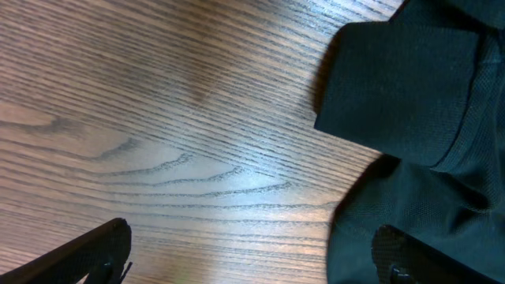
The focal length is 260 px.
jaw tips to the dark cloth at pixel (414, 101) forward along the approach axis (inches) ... 1.5
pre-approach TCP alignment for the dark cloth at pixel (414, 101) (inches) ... right 2.8 and up 1.5
